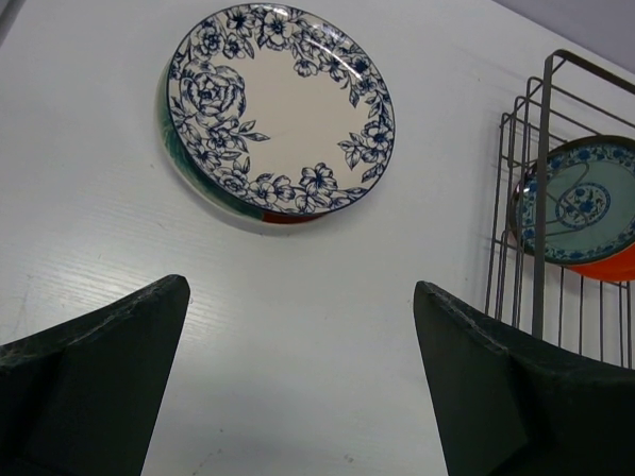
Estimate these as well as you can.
Tell me: the point at (466, 371) or the point at (196, 294), which is nearer the camera? Reply in plain English. -> The point at (466, 371) is closer.
What is the depth value of the point at (203, 325)? Reply in plain English. -> About 35.9 centimeters.
how far the point at (415, 119) from the point at (379, 392)
Reply in plain English. -> About 30.6 centimeters.
dist the point at (544, 33) to the point at (466, 371)? Reply in plain English. -> Roughly 67.9 centimeters.
Report the depth value at the point at (544, 33). Reply in plain English. -> I'd estimate 60.9 centimeters.
Distance of the point at (379, 392) from the lens? Reply in plain English. -> Approximately 39.7 centimeters.
i need the depth for the point at (415, 119)
Reply in plain English. -> Close to 48.8 centimeters.
How far is the point at (196, 294) located from the point at (578, 343)? Reply in plain English. -> Best guess: 44.1 centimeters.
